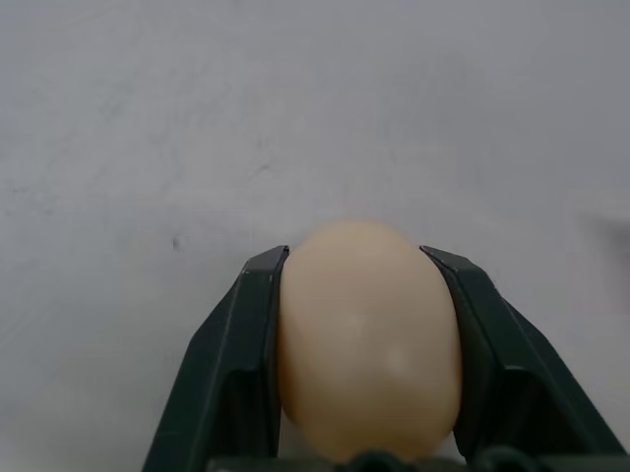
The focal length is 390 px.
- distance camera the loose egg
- Approximately 6.5 centimeters
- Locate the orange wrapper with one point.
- Can't see any orange wrapper
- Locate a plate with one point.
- Not in this picture
